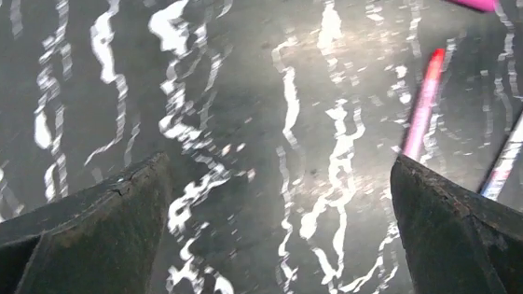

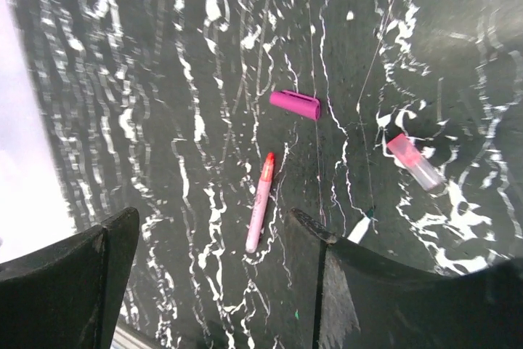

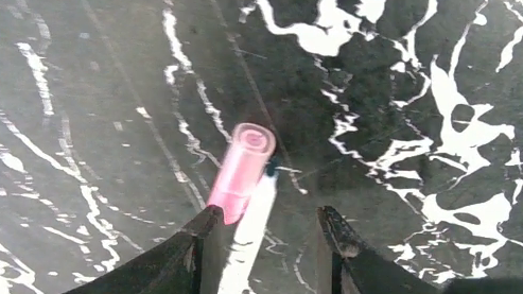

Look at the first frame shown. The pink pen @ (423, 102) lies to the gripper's right.
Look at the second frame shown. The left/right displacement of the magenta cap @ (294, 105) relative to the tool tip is 6.1 cm to the right.
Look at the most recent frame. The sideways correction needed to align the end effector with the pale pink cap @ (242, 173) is 0.7 cm to the left.
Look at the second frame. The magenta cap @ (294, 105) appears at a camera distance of 24.1 cm.
